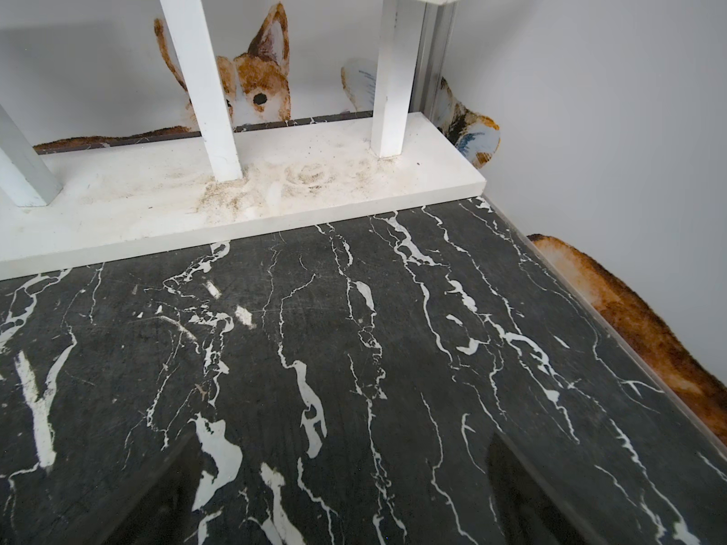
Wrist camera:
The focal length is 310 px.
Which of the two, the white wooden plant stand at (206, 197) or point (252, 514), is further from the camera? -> The white wooden plant stand at (206, 197)
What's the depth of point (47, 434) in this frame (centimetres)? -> 15.0 centimetres
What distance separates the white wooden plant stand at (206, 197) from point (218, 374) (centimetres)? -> 15.1 centimetres
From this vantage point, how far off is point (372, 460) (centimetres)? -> 15.5 centimetres
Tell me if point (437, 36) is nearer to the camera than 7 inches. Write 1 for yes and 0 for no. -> 0
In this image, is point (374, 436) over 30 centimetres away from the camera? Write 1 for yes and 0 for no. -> 0
